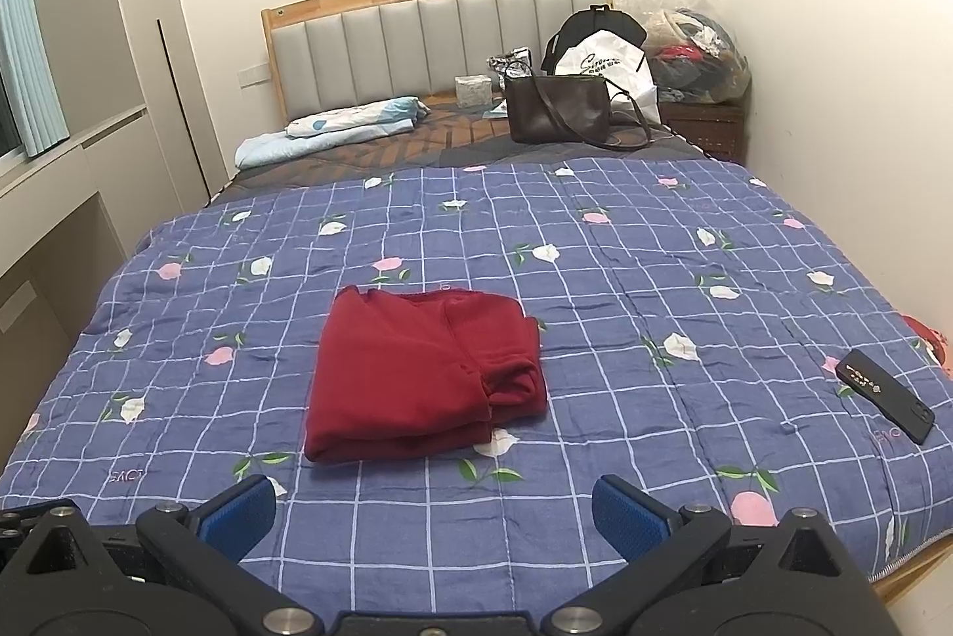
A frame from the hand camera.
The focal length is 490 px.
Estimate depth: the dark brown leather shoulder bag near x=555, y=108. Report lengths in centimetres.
It's roughly 126 centimetres from the lens.
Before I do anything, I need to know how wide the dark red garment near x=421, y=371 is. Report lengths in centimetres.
Close to 25 centimetres.
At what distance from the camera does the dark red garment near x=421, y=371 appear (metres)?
Around 0.52 metres.
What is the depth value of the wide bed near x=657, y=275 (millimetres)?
Somewhere near 702 millimetres.
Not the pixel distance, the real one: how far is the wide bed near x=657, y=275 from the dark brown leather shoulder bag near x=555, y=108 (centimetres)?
Just about 82 centimetres.
